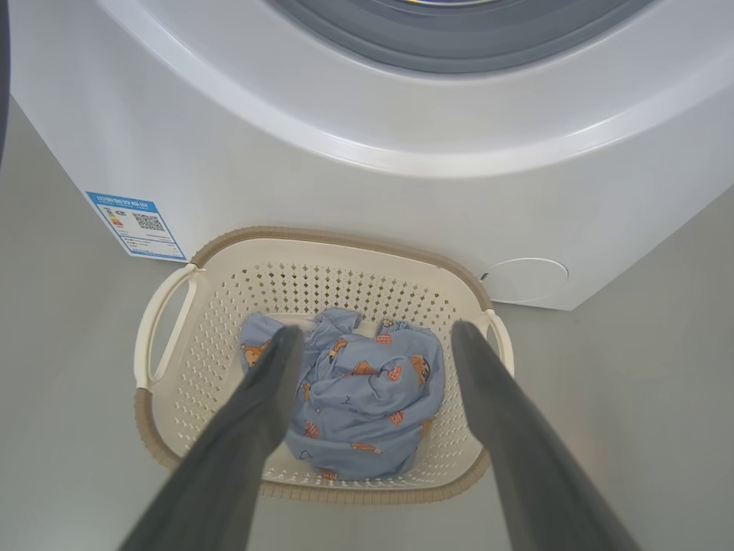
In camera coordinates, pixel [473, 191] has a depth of 32.3 cm.
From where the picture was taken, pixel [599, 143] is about 27.2 cm away.
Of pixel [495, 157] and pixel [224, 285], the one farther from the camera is pixel [224, 285].
